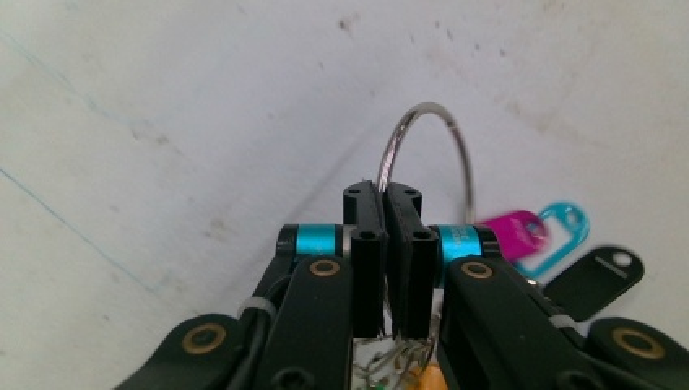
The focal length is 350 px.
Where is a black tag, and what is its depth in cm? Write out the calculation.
Pixel: (592, 280)
Edges: (578, 259), (611, 301)
Apparent span = √((611 - 578)² + (301 - 259)²) = 53 px
Physical span ≈ 2.4 cm
Depth = focal length · physical span / apparent span = 350 · 2.4 / 53 = 15.8 cm
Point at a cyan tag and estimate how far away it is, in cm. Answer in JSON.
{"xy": [564, 231], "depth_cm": 17.3}
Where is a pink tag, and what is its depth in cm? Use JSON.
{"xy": [515, 228], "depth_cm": 17.3}
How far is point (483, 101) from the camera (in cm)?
18.6
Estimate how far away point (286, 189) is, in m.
0.177
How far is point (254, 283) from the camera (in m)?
0.168
